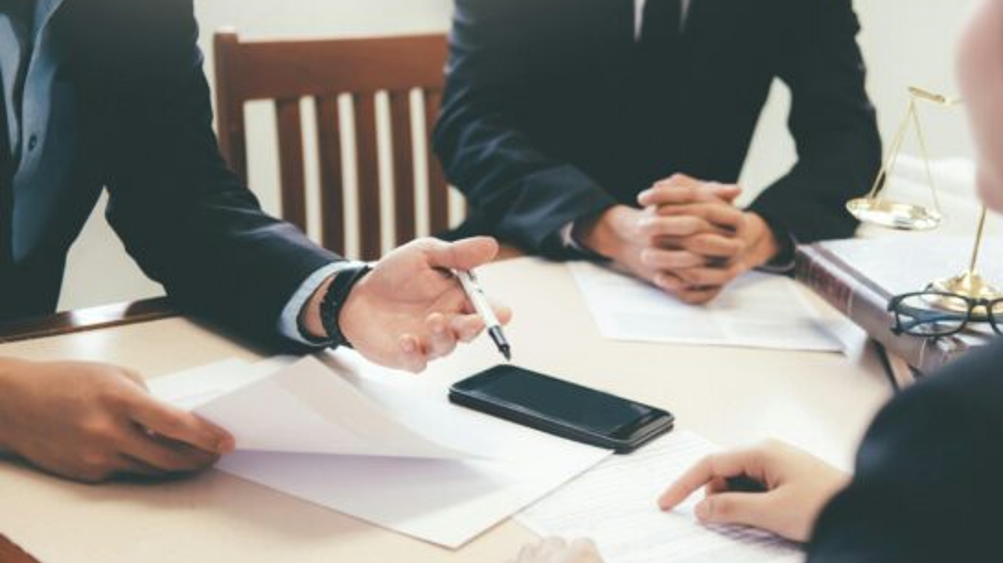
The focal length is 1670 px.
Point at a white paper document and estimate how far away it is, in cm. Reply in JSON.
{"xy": [376, 446], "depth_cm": 101.5}
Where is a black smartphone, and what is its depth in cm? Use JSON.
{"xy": [562, 409], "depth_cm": 111.0}
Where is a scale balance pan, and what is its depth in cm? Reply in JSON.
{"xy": [893, 214], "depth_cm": 134.7}
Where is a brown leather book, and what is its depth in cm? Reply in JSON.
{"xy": [871, 308], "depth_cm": 123.5}
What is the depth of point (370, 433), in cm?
100.9
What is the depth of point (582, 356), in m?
1.217
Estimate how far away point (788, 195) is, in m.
1.495
